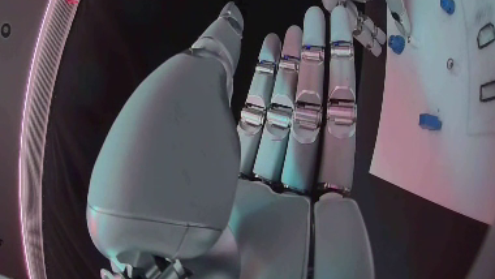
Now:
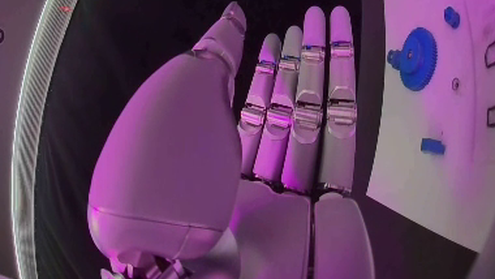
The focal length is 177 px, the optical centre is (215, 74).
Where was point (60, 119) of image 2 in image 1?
[68, 110]
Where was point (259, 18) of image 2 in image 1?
[265, 10]
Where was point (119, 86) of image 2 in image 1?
[126, 77]
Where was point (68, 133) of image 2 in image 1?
[76, 124]
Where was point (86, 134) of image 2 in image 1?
[94, 125]
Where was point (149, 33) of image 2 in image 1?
[156, 24]
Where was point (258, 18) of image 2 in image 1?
[264, 10]
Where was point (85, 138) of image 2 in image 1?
[93, 129]
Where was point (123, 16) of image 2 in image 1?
[129, 7]
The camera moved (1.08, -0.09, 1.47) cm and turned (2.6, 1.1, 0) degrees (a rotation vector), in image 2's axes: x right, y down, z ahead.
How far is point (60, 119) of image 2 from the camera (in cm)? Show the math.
Same point in image 1: (68, 110)
Lens distortion: too large to triangulate
Depth by eye ≈ 67.4 cm
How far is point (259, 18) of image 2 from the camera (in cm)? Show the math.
Same point in image 1: (265, 10)
Lens distortion: too large to triangulate
Depth by eye ≈ 54.0 cm
